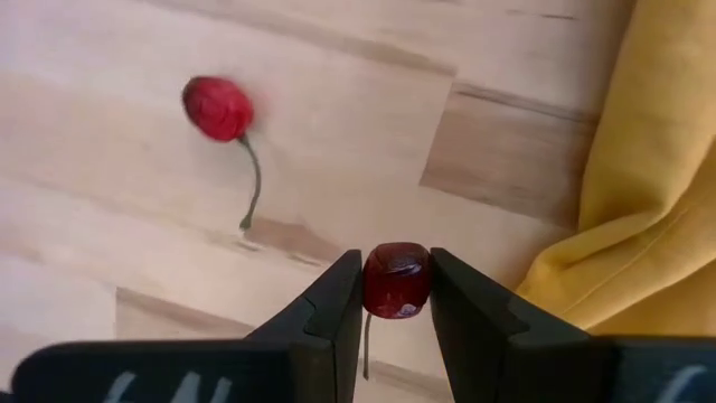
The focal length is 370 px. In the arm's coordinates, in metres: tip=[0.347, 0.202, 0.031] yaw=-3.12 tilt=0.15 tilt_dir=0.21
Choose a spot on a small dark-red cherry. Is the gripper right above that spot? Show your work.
Small dark-red cherry: pixel (394, 279)
Where the gripper would land: (397, 265)
Offset right in the image ≈ -0.001 m
Offset up in the image ≈ 0.004 m
Image right, in the arm's axes = (cos(yaw), sin(yaw)) = (cos(-3.12), sin(-3.12)) = (-1.000, -0.022)
Image up, in the arm's axes = (-sin(yaw), cos(yaw)) = (0.022, -1.000)
Move = offset right × image right + offset up × image up = -0.001 × (-1.000, -0.022) + 0.004 × (0.022, -1.000) = (0.001, -0.004) m
Goal = tip + move = (0.347, 0.202) + (0.001, -0.004) = (0.348, 0.198) m
Distance to move = √(0.001² + (-0.004)²) = 0.004 m
Lined up (within 0.02 m)? 0.004 < 0.02, so yes
